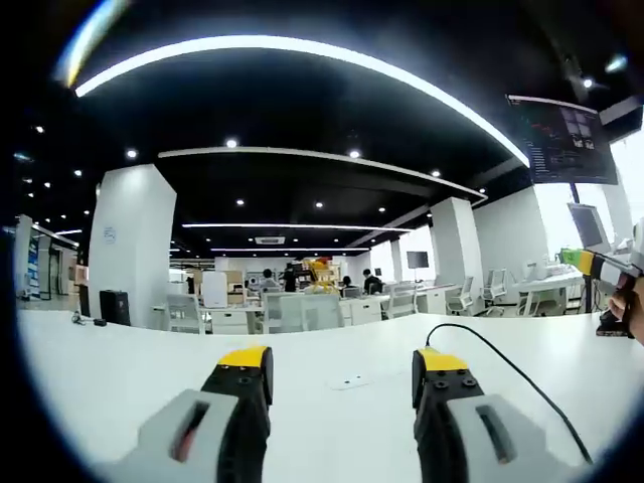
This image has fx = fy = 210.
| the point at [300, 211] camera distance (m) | 5.08 |
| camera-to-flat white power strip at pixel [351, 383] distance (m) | 0.38 |
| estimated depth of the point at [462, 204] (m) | 4.05 |
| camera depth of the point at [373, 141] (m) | 2.86 |
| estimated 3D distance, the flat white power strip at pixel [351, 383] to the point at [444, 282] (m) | 4.45 |
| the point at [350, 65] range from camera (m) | 1.58 |
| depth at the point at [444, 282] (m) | 4.18 |
